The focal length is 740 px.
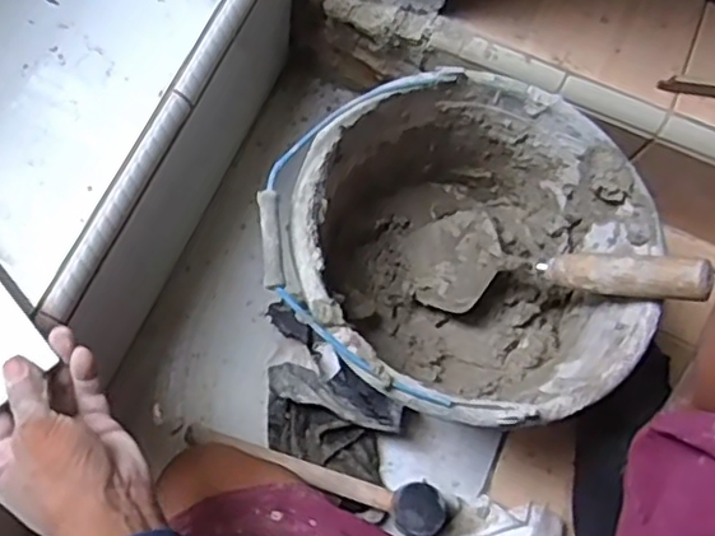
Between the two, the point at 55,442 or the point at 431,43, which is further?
the point at 431,43

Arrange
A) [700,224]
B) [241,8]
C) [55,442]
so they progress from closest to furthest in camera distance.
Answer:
1. [55,442]
2. [241,8]
3. [700,224]

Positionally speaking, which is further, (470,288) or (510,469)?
(510,469)

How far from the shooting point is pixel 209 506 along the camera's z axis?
58.2 cm

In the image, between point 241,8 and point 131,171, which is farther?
point 241,8

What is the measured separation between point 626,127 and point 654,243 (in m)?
0.158

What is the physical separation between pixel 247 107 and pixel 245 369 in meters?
0.291

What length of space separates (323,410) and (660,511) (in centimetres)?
29.7

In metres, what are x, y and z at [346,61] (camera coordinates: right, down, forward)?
(-0.014, -0.236, 0.829)

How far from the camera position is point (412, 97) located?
25.44 inches

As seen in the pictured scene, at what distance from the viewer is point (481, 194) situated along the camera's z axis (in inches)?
30.04

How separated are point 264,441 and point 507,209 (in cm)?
33.3

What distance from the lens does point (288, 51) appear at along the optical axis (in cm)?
83.4

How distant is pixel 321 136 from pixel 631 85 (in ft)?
1.042

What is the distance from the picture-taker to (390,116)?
65.4cm

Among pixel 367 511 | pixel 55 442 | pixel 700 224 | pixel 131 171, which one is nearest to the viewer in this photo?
pixel 55 442

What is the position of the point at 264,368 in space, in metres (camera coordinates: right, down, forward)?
(-0.097, 0.102, 0.762)

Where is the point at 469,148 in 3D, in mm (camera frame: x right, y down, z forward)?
(107, -117, 721)

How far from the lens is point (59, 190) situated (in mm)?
546

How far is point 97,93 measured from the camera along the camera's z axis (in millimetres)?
568

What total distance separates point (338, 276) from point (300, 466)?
182 millimetres

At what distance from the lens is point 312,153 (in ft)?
1.992

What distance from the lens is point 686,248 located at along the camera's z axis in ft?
2.854
